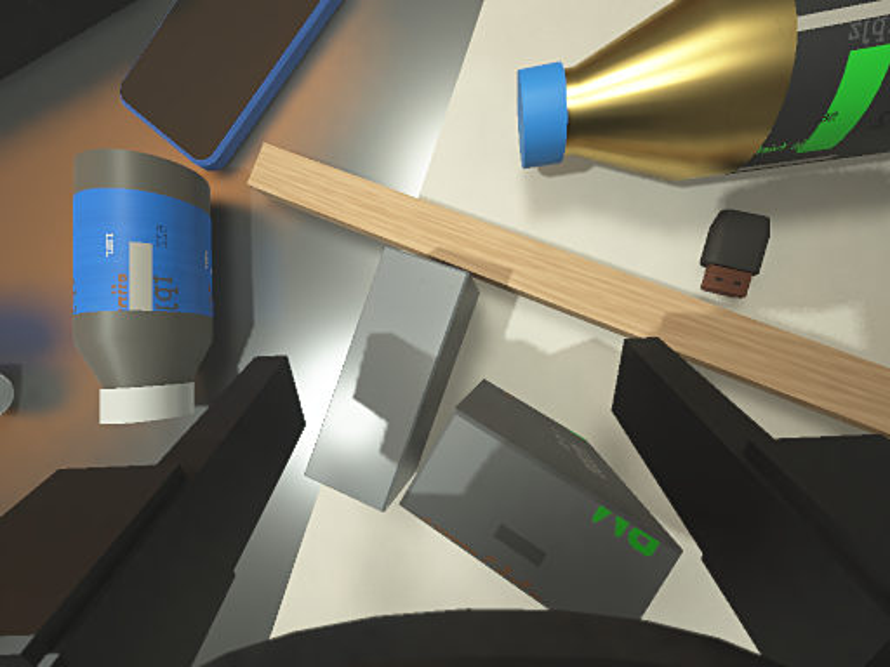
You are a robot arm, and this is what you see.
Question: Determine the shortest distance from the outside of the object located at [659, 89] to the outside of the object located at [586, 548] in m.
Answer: 0.077 m

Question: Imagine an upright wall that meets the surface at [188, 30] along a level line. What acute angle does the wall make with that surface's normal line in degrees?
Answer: 0 deg

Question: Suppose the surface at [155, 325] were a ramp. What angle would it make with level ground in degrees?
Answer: 53 deg

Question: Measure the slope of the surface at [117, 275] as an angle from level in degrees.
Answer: 25 deg

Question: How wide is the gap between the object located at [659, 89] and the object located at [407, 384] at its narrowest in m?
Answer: 0.044 m

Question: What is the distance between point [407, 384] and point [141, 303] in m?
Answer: 0.106 m

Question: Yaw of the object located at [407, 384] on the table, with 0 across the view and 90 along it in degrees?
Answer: 70 deg

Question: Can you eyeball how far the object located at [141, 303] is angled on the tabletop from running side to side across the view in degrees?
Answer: 87 deg

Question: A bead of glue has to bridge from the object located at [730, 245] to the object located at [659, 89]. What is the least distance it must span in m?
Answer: 0.012 m

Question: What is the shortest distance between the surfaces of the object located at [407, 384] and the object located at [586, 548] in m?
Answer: 0.009 m

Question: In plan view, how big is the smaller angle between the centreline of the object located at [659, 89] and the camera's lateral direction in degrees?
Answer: 4 deg

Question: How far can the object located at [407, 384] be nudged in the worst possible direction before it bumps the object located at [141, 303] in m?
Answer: 0.066 m

